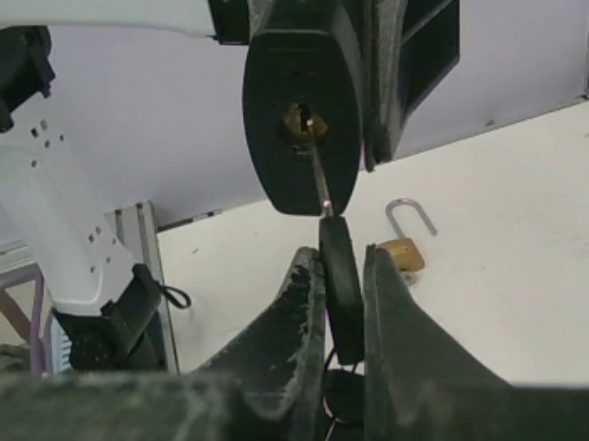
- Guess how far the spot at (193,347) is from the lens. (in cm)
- ~72.0 centimeters
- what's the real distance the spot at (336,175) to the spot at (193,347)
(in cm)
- ~58.1 centimeters
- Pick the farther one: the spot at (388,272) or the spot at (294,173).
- The spot at (294,173)
